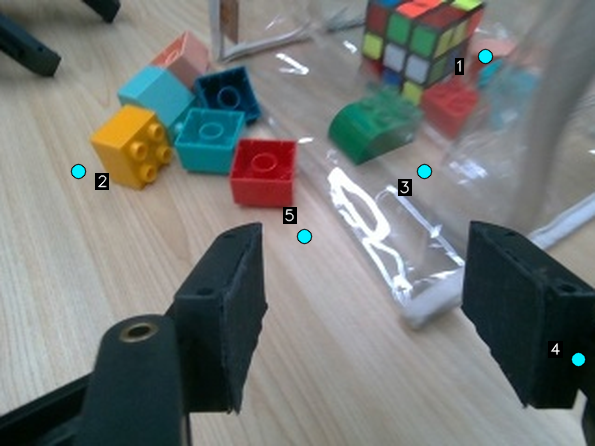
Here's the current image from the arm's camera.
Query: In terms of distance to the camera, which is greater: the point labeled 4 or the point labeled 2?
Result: the point labeled 2
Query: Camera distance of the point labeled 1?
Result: about 26.2 cm
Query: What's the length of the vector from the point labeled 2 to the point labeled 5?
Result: about 13.7 cm
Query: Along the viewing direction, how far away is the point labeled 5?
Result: about 21.1 cm
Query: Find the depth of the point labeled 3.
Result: about 23.7 cm
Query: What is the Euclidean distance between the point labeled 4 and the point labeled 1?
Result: about 25.0 cm
